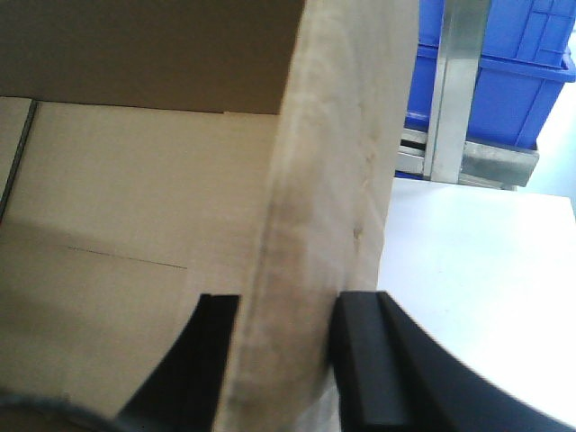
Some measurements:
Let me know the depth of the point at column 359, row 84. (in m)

Approximately 0.11 metres.

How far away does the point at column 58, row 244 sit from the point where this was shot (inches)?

Approximately 15 inches.

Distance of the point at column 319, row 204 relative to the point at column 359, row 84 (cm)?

Approximately 4 centimetres.

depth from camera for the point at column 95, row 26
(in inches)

Approximately 11 inches.

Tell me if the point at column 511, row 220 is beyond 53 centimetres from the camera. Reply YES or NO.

YES.

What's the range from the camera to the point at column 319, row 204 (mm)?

Approximately 88 millimetres.

